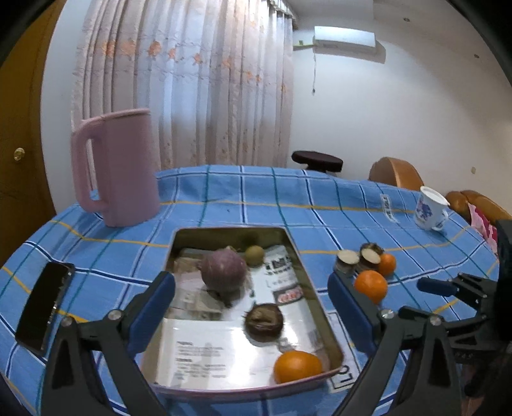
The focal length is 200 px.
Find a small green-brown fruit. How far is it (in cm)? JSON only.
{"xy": [254, 255], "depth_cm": 25.1}
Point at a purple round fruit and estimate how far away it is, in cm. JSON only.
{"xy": [224, 270], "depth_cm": 19.2}
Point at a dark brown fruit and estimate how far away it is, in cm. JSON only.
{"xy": [264, 322], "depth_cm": 16.1}
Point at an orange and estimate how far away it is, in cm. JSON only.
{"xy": [298, 366], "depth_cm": 11.1}
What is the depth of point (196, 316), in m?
0.181
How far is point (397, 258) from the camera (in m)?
0.276
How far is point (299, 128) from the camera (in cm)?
239.4
